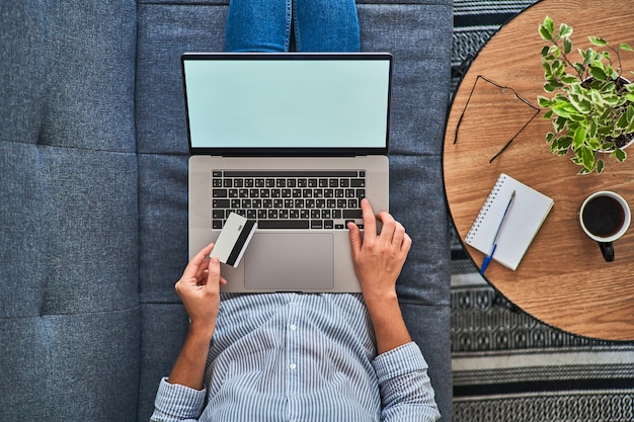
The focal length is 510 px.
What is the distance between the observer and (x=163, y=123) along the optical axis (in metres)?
1.30

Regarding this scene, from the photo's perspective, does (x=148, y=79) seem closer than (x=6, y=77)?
No

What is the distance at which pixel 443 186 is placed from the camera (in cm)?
115

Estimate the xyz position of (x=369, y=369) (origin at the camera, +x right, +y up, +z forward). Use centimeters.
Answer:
(12, -36, 115)

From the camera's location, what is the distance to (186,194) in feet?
4.24

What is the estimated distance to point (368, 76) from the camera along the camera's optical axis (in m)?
1.09

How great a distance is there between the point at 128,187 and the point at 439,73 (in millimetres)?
822

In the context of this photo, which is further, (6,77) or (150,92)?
(150,92)

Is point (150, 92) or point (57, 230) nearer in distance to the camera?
point (57, 230)

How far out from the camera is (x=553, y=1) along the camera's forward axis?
1.12 m

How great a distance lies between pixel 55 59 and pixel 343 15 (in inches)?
25.8

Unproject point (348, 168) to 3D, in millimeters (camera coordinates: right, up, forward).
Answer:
(73, 97, 1168)

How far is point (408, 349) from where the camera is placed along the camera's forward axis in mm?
1121

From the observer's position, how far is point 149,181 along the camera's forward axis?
51.0 inches

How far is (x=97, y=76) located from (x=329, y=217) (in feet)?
2.05

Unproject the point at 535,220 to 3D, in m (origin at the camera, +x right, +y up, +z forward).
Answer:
(0.47, -0.02, 1.10)

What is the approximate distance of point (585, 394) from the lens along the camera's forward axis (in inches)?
63.6

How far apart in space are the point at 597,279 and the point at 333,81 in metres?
0.71

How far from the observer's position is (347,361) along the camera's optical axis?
1099 mm

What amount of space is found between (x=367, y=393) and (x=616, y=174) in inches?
28.1

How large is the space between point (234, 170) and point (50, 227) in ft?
1.33
